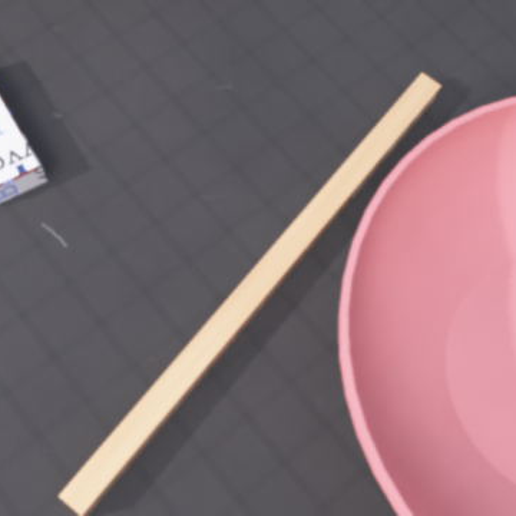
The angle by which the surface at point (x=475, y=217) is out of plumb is 60°.
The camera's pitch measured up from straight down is 22°.
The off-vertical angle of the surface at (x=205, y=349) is 89°.
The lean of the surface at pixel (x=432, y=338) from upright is 65°.
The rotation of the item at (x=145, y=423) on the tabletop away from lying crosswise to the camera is 52°.
